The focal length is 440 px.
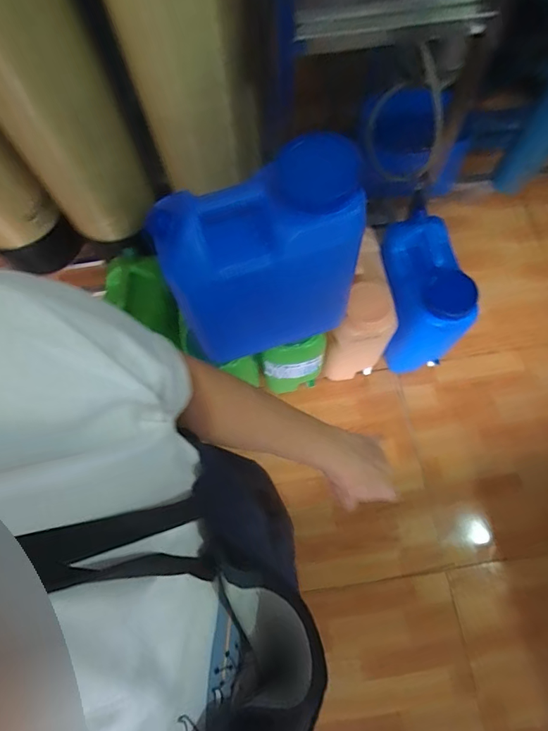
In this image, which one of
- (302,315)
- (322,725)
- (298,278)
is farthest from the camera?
(322,725)

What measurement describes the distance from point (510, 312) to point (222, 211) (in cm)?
118.7

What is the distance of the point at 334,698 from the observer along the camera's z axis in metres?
1.137

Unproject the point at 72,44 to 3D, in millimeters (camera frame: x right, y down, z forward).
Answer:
(-362, -577, 797)

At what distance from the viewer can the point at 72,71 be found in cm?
84.2

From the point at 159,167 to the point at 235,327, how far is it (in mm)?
524

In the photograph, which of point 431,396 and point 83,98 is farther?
point 431,396

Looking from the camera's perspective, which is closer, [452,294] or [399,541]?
[452,294]

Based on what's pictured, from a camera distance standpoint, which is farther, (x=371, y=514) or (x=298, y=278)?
(x=371, y=514)

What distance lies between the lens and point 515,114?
132.2 centimetres

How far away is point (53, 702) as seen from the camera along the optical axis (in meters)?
0.165

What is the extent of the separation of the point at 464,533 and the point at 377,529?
245 mm

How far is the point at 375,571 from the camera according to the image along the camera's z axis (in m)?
1.242

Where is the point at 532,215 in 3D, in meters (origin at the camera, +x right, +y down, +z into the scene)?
(0.895, -0.517, 1.531)

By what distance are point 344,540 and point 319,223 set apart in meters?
0.944

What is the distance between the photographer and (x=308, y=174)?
61.4 centimetres

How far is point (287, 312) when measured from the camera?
83.4 cm

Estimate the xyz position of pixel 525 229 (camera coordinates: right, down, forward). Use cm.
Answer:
(87.0, -47.1, 153.1)

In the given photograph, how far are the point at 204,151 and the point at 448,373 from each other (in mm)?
968

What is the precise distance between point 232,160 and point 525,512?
1.247m

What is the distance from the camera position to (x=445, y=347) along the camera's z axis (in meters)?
1.272

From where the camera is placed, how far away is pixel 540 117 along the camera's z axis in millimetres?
1033

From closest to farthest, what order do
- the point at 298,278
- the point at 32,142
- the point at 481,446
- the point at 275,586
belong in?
the point at 275,586
the point at 298,278
the point at 32,142
the point at 481,446
